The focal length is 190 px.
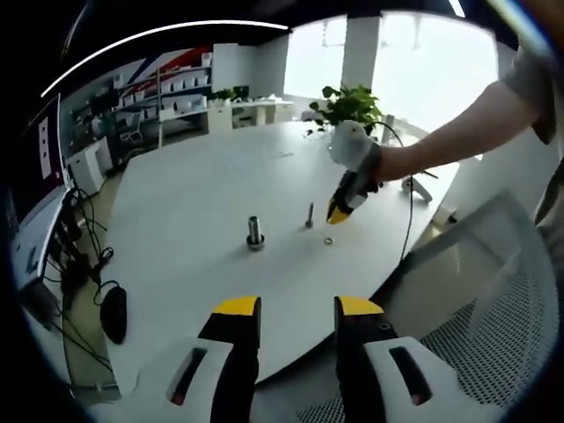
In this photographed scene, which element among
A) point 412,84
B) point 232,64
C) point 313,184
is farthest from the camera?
point 232,64

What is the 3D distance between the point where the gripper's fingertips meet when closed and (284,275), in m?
0.193

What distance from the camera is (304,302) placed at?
27.1 cm

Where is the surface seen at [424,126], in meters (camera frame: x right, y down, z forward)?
(1.727, -1.182, 1.828)

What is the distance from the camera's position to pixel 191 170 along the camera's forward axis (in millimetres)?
599

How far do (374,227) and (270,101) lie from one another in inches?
134.87

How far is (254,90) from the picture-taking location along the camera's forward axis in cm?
443.0

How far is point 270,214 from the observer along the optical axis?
0.432 m

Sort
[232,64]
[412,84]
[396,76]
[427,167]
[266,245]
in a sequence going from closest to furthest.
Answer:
[427,167] < [266,245] < [412,84] < [396,76] < [232,64]

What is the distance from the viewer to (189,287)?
0.873ft

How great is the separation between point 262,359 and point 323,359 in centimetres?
8.6

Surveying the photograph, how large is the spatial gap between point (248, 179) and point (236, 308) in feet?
1.658

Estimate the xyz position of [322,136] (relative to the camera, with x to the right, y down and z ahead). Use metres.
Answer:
(0.174, -0.483, 1.058)

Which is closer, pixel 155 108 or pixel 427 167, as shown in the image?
pixel 427 167

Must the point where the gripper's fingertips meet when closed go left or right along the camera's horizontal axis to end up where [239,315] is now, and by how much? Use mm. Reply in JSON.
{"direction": "left", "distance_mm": 27}

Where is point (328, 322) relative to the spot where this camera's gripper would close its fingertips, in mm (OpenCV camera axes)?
(54, 111, 123)

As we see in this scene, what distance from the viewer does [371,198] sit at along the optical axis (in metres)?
0.526

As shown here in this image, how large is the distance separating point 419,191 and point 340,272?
18.22 inches

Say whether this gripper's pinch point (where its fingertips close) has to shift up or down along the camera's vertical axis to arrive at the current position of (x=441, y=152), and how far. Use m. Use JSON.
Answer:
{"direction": "up", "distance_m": 0.153}

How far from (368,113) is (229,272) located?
1.032 m

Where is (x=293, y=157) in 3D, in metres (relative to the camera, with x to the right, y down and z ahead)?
(-0.002, -0.234, 0.729)

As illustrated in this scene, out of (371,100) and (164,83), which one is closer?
(371,100)

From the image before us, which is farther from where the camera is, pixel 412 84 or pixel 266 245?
pixel 412 84

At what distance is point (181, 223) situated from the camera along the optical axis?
38.5 cm

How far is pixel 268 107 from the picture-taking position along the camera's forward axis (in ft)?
10.397

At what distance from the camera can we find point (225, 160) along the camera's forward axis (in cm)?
67.2

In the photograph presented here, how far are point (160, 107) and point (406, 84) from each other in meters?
5.303
